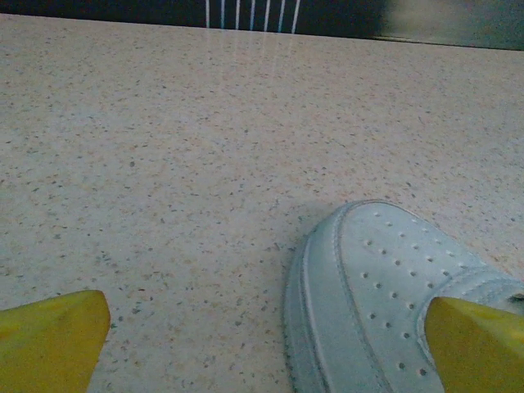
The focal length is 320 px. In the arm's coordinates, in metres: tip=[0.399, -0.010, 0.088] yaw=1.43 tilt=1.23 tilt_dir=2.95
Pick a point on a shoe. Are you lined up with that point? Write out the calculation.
Shoe: at (368, 272)
Spot straight below the gripper: (245, 379)
Error right in the picture: about 0.045 m
Error up in the picture: about 0.030 m
Picture right, in the arm's axes = (cos(yaw), sin(yaw)) = (cos(1.43), sin(1.43)) = (0.140, 0.990)
Picture up, in the arm's axes = (-sin(yaw), cos(yaw)) = (-0.990, 0.140)
Move = error right * picture right + error up * picture up = 0.045 * (0.140, 0.990) + 0.030 * (-0.990, 0.140) = (-0.023, 0.049) m
Target = tip + move = (0.399, -0.010) + (-0.023, 0.049) = (0.376, 0.039) m
Length of the move = sqrt((-0.023)^2 + 0.049^2) = 0.054 m
Lined up (within 0.02 m)? 0.054 >= 0.02, so no
